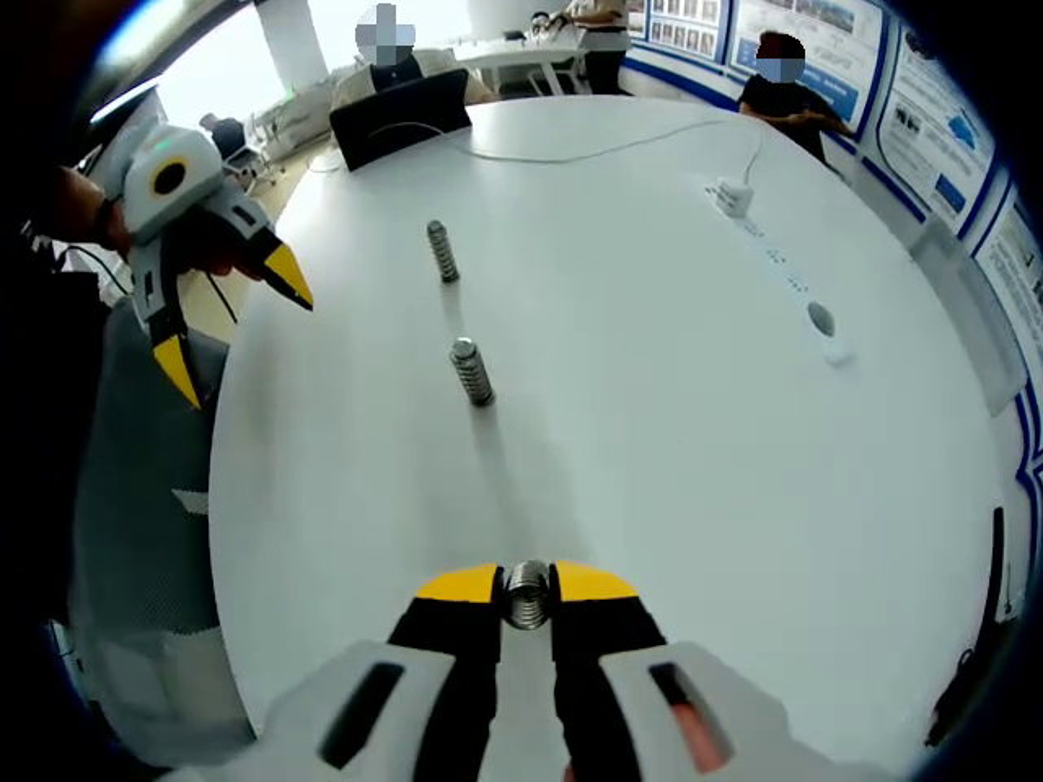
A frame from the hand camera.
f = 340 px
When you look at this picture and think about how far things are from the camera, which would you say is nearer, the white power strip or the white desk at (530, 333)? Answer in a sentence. The white desk is in front.
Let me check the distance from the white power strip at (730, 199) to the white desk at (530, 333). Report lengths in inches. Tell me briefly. roughly 11.2 inches
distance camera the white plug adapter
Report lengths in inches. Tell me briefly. Roughly 10.8 inches from the viewpoint.
